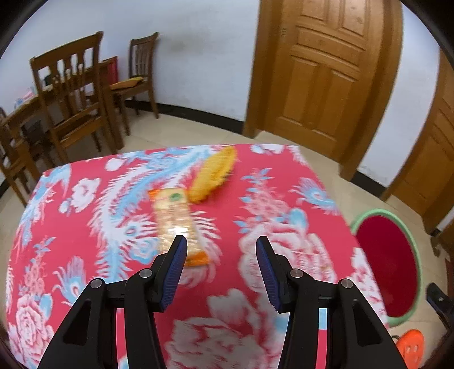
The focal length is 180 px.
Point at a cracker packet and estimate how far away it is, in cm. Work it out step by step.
Pixel: (170, 204)
Edges: (158, 234), (193, 222)
Apparent span = √((193 − 158)² + (234 − 222)²) = 37 px
Actual span ≈ 3.9 cm
Distance from the camera = focal length × actual span / apparent span = 180 × 3.9 / 37 = 19.0 cm
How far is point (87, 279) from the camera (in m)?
0.138
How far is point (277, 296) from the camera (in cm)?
6.7
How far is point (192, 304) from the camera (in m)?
0.142
